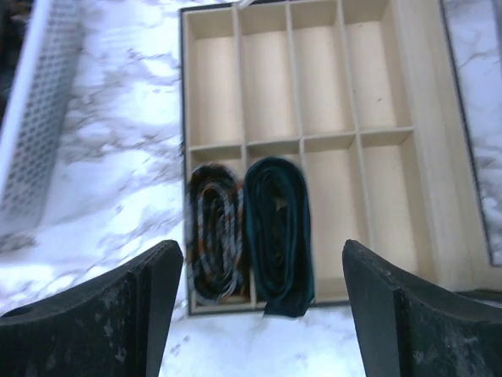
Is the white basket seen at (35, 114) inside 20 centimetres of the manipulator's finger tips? No
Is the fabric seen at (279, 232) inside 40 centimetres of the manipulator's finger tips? Yes
